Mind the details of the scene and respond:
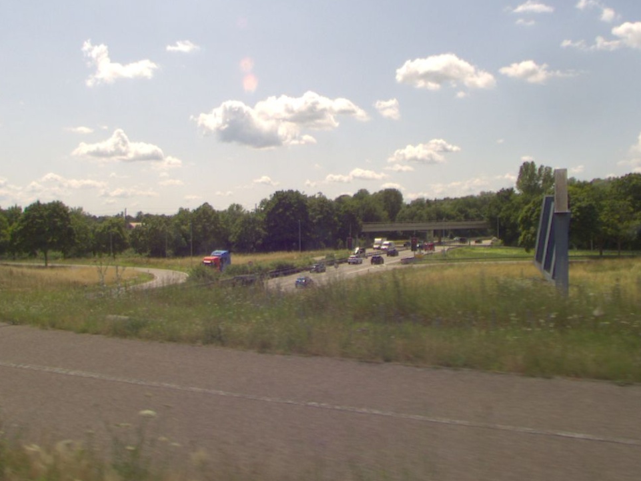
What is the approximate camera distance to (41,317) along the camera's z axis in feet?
29.9

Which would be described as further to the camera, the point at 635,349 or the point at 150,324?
the point at 150,324

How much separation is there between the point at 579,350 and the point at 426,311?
8.57 ft

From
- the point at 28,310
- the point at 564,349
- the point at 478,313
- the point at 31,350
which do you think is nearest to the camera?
the point at 564,349

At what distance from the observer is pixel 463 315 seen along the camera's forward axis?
7.27m

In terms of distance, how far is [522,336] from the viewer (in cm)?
731

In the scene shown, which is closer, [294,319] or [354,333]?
[354,333]

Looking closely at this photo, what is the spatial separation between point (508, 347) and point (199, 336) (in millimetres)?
3473

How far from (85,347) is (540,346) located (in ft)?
16.3

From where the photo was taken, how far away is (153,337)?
7.87 meters

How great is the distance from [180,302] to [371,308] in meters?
3.46

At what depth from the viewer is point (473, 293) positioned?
938 centimetres

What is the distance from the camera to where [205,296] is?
11.4m

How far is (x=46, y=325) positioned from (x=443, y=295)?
5.54 meters

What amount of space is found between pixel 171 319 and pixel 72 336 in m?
1.37

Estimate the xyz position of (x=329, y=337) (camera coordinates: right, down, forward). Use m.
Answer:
(0.09, 1.04, 7.37)

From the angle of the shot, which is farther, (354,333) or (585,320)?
(585,320)

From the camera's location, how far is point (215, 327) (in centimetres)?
774

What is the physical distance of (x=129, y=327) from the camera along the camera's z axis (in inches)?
322

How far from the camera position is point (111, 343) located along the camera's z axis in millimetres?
7644

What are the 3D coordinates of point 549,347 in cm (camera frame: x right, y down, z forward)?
(222, 99, 654)

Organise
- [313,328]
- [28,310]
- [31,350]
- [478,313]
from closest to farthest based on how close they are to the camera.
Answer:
[31,350]
[313,328]
[478,313]
[28,310]

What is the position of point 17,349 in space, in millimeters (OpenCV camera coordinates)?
(-3515, 1211, 7395)
